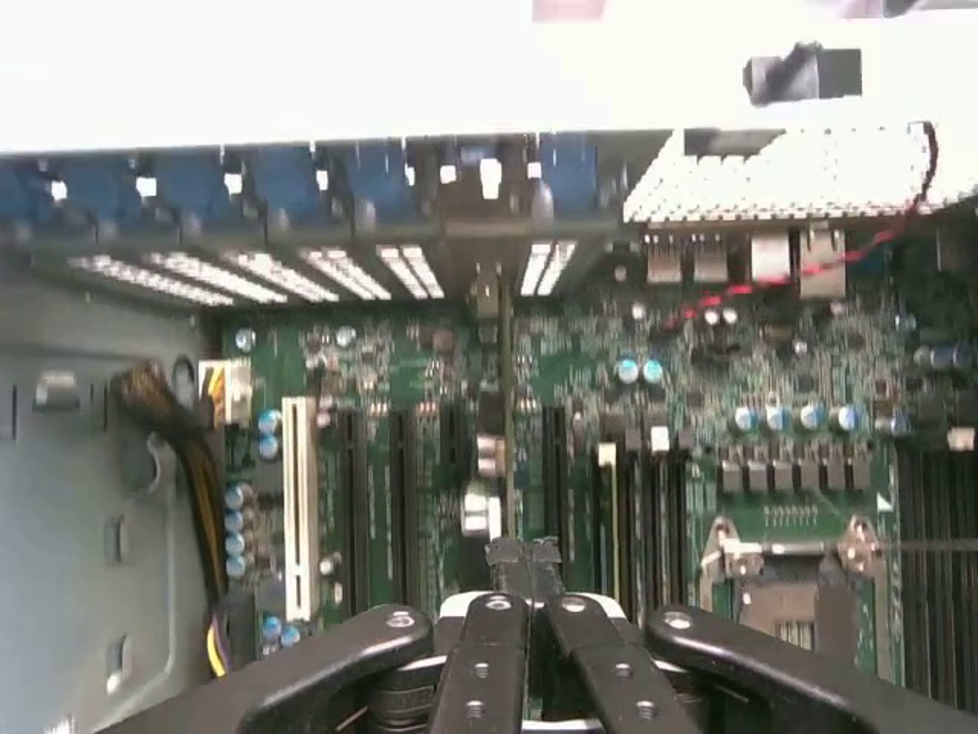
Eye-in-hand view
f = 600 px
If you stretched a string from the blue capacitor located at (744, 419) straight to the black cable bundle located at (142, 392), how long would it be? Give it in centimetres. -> About 21.4 cm
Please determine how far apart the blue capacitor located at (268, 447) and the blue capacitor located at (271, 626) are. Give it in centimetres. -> About 7.2 cm
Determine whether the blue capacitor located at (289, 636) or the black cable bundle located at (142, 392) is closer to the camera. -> The black cable bundle
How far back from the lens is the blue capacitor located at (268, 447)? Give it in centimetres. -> About 23.9 cm
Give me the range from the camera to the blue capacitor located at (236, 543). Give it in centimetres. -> About 23.8 cm
